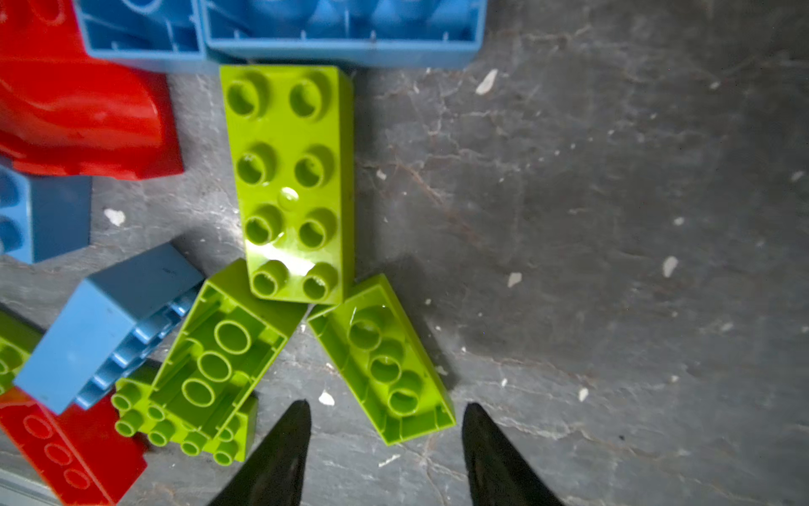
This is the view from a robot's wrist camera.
Were the lime green brick at column 237, row 329 exchanged with an item placed at the very middle of the picture, in which direction, left or right, would the item be carried?
Answer: Left.
Suppose two copies of the blue brick at column 124, row 308 slid sideways at the same speed in opposite directions. Which way, left or right, is the one that exits the photo last going?
Answer: Right.
Moving the lime green brick at column 237, row 329 which way, right or left, would make it more off-centre in the picture?
Answer: Left.
